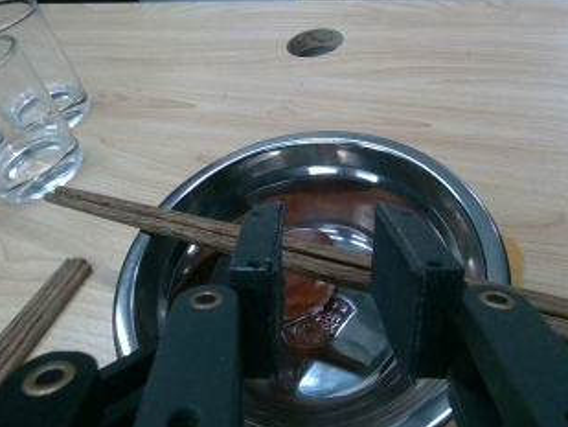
Which is more close to camera, the surface at (440,144) or the metal bowl @ (458,229)? Answer: metal bowl @ (458,229)
Need to know the nearer one: the chopsticks @ (162,225) or the surface at (204,319). Answer: surface at (204,319)
Tell me the distance from the viewpoint to the surface at (234,48). [inches] Answer: 14.4
Which is the closer of the two, the surface at (35,140) or the surface at (407,337)? Answer: surface at (407,337)
Which lies at the greater depth: the surface at (421,310) or the surface at (302,45)? Answer: surface at (302,45)
What's the length of the vector from the chopsticks @ (162,225) to the surface at (302,45)? [inches] Answer: 9.8
